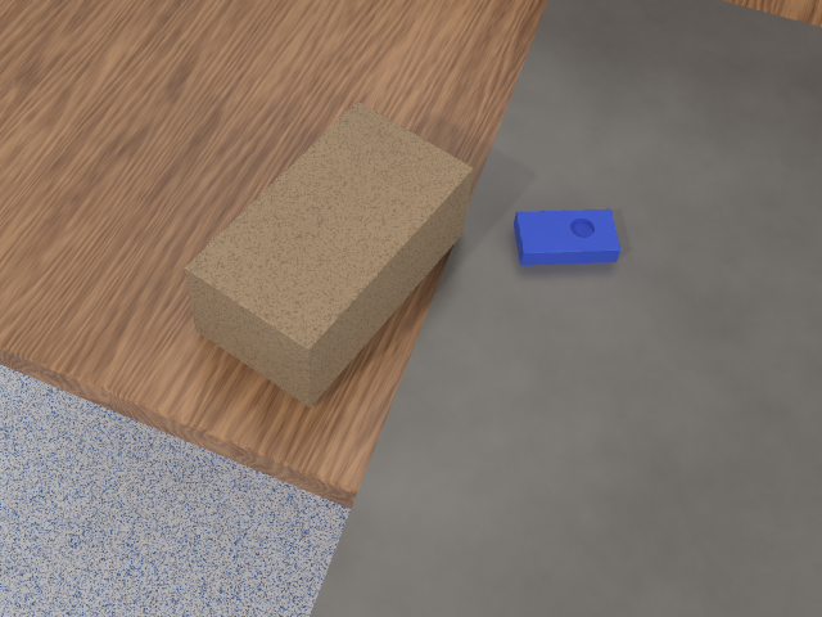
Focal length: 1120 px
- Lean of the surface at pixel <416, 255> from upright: 0°
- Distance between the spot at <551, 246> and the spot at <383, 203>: 12 cm
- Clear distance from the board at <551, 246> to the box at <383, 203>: 3 cm
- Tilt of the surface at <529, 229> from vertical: 90°
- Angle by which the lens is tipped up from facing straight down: 33°
